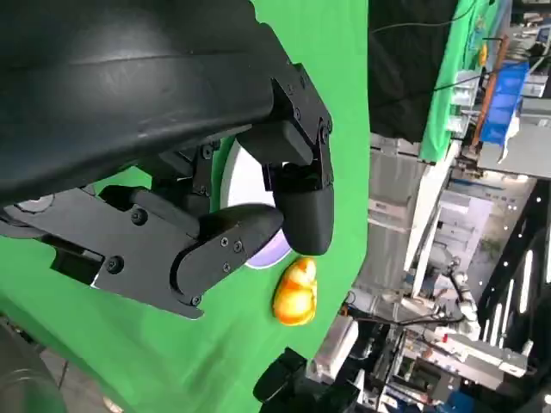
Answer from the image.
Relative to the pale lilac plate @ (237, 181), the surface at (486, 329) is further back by 4.39 m.
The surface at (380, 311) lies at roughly 3.11 m from the camera.
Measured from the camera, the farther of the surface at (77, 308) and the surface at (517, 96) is the surface at (517, 96).
